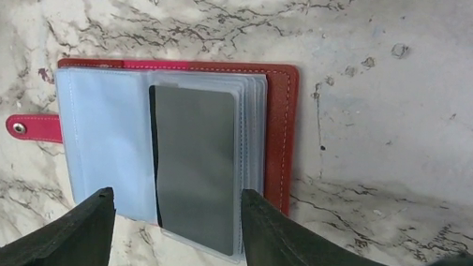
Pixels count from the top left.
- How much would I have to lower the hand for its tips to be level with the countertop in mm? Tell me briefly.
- The tips are 55 millimeters up.
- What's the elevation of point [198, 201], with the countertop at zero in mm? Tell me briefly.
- Its height is 16 millimeters.
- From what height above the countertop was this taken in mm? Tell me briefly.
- The camera is at 163 millimeters.
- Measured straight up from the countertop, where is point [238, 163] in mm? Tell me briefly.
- Its height is 17 millimeters.
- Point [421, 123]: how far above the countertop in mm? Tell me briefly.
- It's 0 millimeters up.
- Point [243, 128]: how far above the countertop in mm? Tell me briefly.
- It's 16 millimeters up.
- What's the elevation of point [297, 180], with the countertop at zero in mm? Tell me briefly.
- Its height is 0 millimeters.
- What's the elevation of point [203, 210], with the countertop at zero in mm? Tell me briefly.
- Its height is 16 millimeters.
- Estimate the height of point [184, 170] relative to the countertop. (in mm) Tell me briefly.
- Its height is 16 millimeters.
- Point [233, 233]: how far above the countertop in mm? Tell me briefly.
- Its height is 17 millimeters.
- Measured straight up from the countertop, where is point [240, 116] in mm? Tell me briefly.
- It's 16 millimeters up.
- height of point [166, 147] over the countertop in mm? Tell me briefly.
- It's 15 millimeters up.
